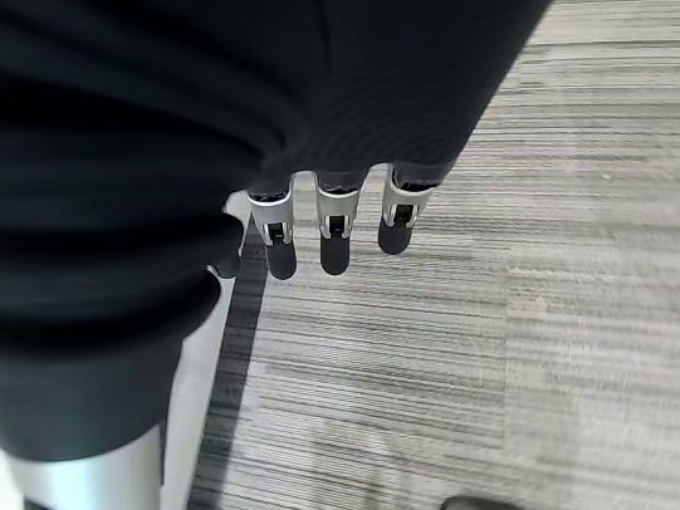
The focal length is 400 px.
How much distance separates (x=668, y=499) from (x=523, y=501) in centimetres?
18.0

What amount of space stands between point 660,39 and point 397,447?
0.887 meters

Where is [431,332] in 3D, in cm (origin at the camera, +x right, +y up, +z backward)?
(14.3, -12.2, -63.0)

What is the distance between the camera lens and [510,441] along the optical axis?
0.565 m

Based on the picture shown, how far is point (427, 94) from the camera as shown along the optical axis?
8.1cm

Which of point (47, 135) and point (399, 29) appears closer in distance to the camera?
point (47, 135)

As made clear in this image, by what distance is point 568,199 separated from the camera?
706 mm

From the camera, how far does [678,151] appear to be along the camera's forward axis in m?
0.731

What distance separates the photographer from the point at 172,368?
2.48 inches

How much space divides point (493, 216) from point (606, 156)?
0.719 ft

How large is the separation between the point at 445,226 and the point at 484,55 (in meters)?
0.638

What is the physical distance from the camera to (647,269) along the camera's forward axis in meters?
0.651

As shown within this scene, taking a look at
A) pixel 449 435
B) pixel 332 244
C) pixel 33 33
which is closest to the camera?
pixel 33 33

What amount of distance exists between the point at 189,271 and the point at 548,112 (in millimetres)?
858

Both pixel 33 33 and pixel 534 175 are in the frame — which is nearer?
pixel 33 33

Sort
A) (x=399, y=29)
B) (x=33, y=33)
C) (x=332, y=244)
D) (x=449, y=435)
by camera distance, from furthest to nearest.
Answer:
(x=449, y=435) > (x=332, y=244) > (x=399, y=29) > (x=33, y=33)

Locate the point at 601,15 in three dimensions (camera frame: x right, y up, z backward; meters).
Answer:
(0.498, 0.456, -0.856)

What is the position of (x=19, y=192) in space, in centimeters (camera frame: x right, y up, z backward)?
(-3.4, 0.7, -4.0)

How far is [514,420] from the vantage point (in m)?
0.576

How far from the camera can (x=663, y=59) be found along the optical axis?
2.655ft

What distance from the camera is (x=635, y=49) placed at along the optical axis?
82.2 centimetres

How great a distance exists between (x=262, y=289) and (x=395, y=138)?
0.613 meters

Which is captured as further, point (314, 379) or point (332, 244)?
point (314, 379)
